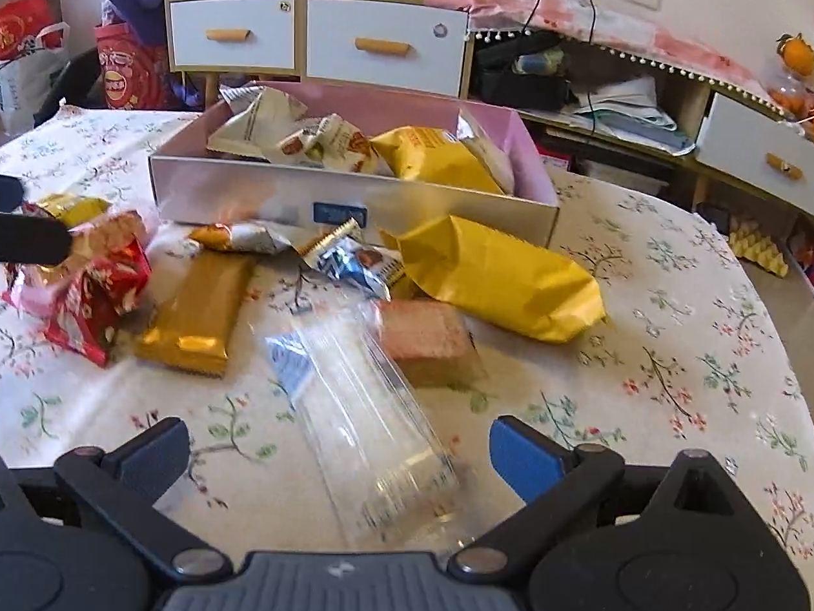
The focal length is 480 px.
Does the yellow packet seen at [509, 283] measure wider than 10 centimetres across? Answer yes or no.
no
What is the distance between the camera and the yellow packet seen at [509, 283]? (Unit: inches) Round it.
8
